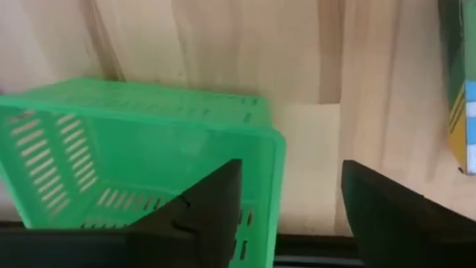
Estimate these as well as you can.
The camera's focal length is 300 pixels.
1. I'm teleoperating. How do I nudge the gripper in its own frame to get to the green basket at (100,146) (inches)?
5.3 in to the left, 1.5 in down and 3.9 in forward
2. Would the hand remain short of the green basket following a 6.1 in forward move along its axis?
No
